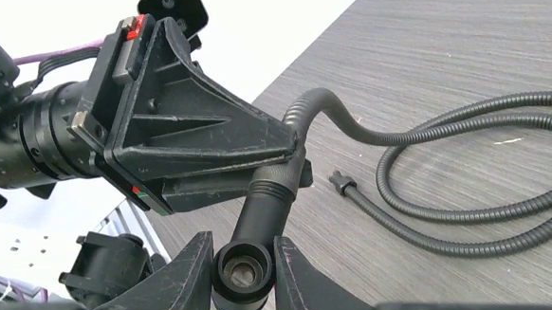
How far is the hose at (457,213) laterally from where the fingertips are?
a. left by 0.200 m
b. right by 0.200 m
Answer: b.
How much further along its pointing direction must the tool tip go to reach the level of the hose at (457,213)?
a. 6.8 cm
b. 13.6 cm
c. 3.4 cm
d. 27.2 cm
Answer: b.
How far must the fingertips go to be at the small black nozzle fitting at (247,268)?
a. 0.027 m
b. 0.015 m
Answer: b.
